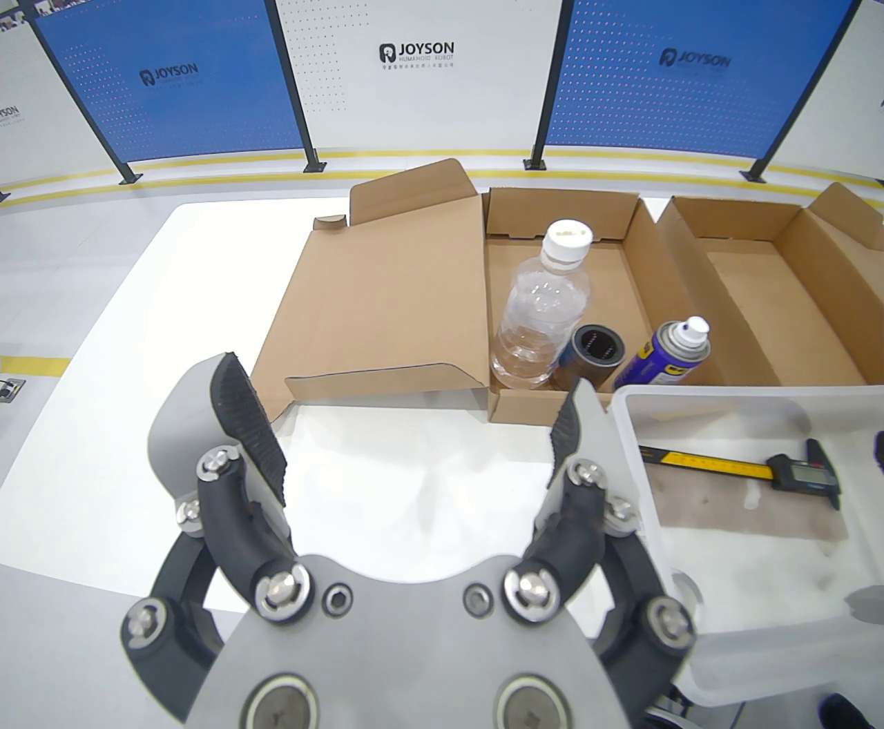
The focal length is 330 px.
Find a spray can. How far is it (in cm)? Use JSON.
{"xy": [666, 355], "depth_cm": 27.8}
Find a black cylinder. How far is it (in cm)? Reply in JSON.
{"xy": [597, 348], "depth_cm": 32.5}
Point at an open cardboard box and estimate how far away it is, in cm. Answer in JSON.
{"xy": [388, 304], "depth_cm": 39.1}
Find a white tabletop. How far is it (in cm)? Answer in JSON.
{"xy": [139, 388], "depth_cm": 39.1}
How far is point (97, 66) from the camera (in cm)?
173.4
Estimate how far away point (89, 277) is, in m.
1.728
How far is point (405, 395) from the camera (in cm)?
36.8
